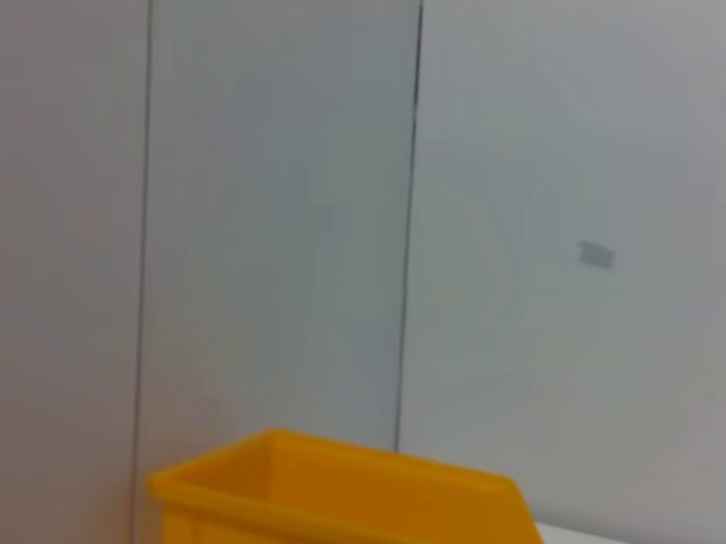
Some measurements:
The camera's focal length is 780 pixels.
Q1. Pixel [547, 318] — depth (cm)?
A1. The distance from the camera to pixel [547, 318] is 75.6cm.

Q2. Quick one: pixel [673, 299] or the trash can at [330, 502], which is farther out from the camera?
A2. For the trash can at [330, 502] versus pixel [673, 299], the deeper object is pixel [673, 299].

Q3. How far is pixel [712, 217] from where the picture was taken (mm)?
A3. Seen from the camera, pixel [712, 217] lies at a depth of 694mm.

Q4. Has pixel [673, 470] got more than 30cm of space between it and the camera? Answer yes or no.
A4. yes

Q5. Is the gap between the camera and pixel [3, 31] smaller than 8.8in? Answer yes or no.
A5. no

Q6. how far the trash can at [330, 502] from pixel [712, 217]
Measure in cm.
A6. The distance from the trash can at [330, 502] to pixel [712, 217] is 41.5cm.

